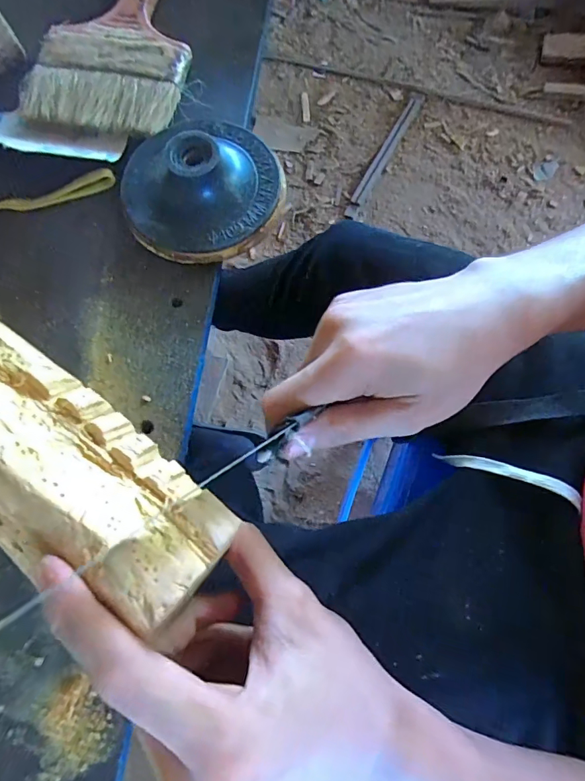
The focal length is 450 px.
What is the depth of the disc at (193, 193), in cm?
24.5
